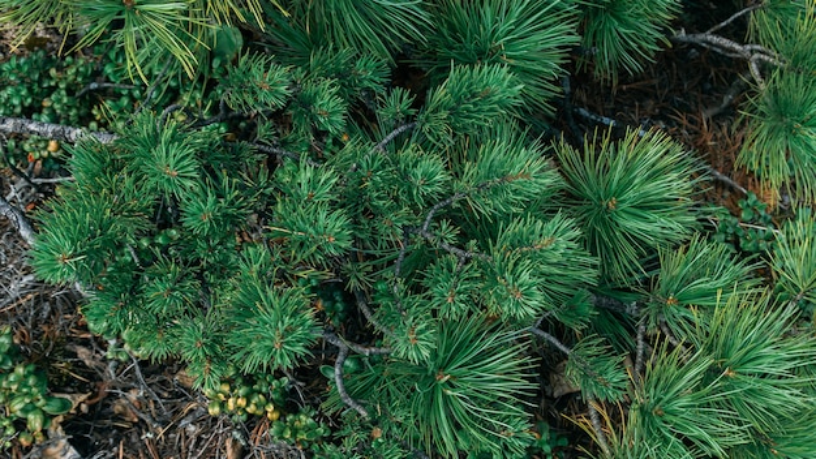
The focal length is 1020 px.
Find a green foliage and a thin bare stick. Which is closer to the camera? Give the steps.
Green foliage: at (630, 198), depth ≈ 114.8 cm
Thin bare stick: at (734, 51), depth ≈ 135.2 cm
Compare the depths: 114.8 < 135.2
Closer to the camera: green foliage
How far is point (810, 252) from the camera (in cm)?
116.8
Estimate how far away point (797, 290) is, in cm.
120.3
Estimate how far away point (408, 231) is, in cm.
105.2
